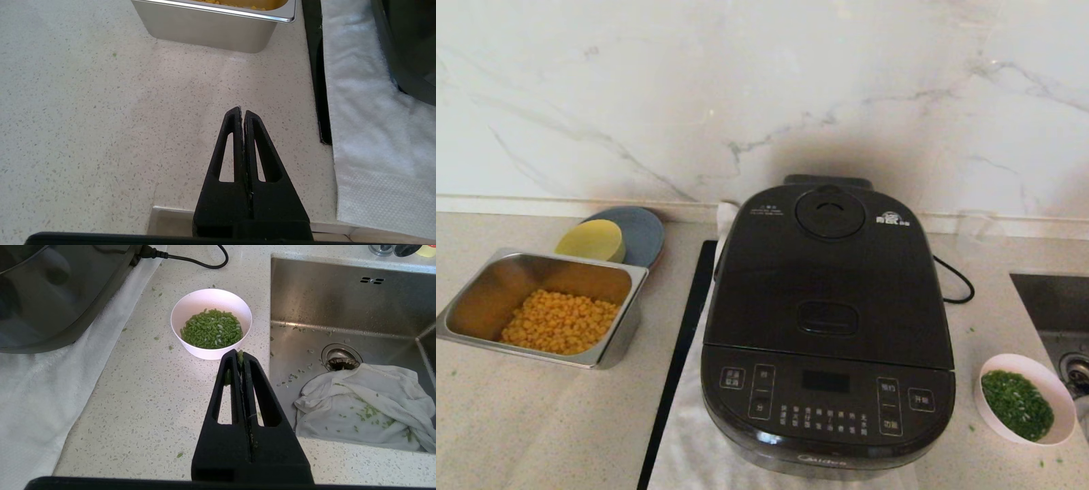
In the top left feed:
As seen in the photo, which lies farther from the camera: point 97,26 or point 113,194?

point 97,26

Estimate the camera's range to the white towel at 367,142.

approx. 28.7 cm

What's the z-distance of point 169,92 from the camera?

approx. 32.0 cm

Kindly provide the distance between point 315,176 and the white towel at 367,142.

approx. 8.8 cm

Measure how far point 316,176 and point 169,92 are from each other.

approx. 22.6 cm

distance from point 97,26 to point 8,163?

approx. 25.0 cm

